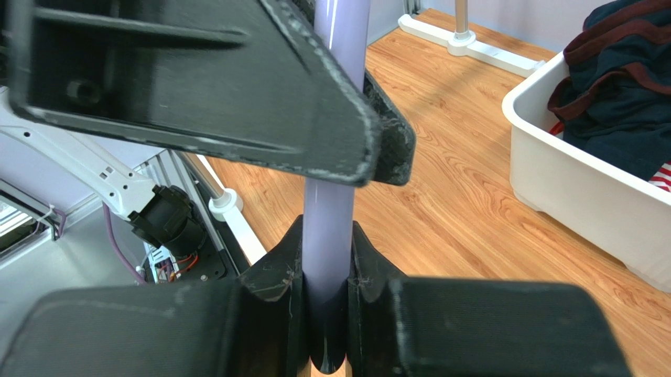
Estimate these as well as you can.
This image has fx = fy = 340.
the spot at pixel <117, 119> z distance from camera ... 7 centimetres.
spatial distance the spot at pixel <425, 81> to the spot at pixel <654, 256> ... 49 centimetres.
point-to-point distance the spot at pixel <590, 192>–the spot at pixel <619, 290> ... 14 centimetres.
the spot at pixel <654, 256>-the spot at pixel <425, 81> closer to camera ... The spot at pixel <654, 256>.
